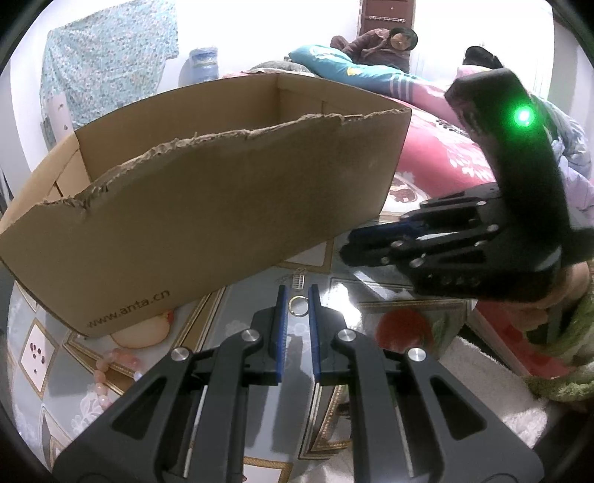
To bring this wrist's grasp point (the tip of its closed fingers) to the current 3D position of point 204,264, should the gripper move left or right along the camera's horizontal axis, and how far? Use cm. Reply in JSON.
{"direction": "left", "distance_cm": 5.7}

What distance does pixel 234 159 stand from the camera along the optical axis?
0.313 feet

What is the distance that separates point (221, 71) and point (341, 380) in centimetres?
229.4

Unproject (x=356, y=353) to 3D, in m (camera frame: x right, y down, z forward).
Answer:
(0.020, 0.040, 0.068)

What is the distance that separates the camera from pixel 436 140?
32.0 centimetres

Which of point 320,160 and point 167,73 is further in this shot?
point 167,73

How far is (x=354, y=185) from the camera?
161 millimetres

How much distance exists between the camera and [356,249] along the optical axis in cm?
15.7

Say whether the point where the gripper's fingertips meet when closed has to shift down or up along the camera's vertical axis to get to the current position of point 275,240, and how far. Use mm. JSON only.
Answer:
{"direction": "up", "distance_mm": 32}

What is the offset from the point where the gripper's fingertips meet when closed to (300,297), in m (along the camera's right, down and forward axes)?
(0.002, 0.007, 0.023)

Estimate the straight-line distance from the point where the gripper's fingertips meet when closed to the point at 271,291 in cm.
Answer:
3.3

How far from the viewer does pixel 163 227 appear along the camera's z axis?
0.315 feet

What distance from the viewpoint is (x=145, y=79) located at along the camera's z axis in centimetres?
126.0

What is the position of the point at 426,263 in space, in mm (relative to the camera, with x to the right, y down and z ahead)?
(66, 14, 103)

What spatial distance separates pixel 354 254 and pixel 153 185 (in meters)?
0.133

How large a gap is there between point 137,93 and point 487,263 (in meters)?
2.293

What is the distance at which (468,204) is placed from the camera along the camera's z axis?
5.01 inches

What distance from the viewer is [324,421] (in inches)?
3.87

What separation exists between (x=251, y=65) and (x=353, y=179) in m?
2.278

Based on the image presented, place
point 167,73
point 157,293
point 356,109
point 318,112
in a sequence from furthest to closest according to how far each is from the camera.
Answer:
point 167,73, point 318,112, point 356,109, point 157,293

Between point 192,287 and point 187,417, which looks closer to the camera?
point 187,417

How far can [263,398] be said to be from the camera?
10.6 centimetres

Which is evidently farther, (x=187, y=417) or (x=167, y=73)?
(x=167, y=73)

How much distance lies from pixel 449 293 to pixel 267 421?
0.386ft

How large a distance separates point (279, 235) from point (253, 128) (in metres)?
0.225

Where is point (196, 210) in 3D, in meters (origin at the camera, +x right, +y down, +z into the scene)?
(-0.050, -0.013, 0.102)

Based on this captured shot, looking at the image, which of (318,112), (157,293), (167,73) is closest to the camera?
(157,293)
